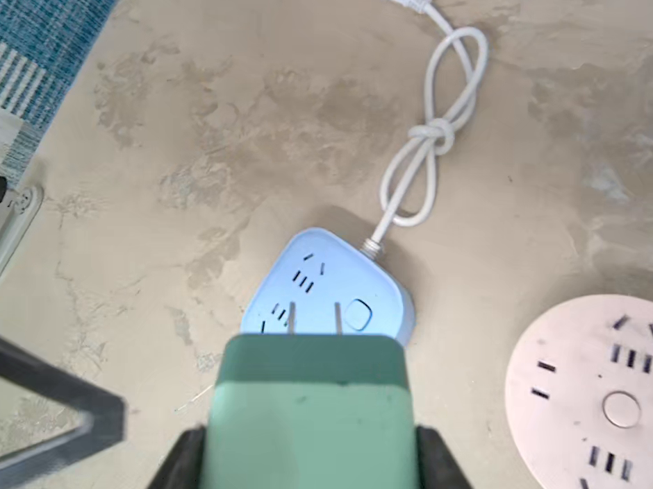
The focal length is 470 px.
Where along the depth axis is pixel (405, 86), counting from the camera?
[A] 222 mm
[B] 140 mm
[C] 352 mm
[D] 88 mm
[C]
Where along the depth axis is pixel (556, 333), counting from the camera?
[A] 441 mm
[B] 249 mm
[B]
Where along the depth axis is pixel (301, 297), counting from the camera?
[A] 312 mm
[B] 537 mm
[A]
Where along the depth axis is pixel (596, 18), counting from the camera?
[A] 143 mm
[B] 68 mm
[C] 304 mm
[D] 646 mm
[C]
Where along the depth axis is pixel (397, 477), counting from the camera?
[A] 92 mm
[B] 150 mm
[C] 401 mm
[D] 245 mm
[A]
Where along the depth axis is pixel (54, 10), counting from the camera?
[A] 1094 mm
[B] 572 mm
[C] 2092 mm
[B]
